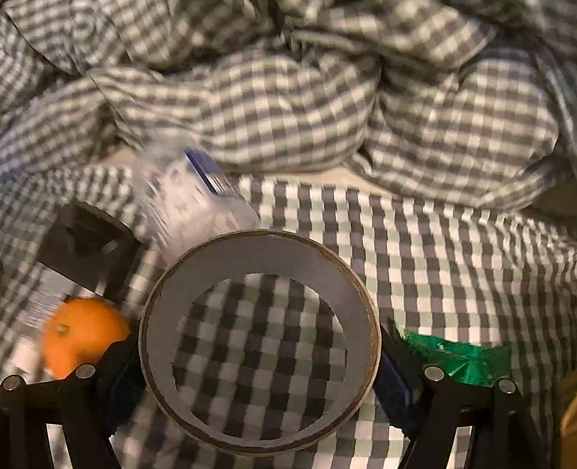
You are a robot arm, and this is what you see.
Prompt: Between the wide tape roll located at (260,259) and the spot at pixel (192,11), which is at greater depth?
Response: spot at pixel (192,11)

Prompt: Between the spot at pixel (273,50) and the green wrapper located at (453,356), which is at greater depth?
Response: spot at pixel (273,50)

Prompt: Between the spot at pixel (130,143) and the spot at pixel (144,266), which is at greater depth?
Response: spot at pixel (130,143)

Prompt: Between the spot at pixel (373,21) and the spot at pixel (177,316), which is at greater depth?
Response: spot at pixel (373,21)

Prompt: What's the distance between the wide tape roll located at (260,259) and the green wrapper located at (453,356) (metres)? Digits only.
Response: 0.112

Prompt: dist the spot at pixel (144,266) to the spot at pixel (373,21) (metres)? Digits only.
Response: 0.226

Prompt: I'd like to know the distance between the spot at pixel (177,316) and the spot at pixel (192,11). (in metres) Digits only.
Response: 0.214

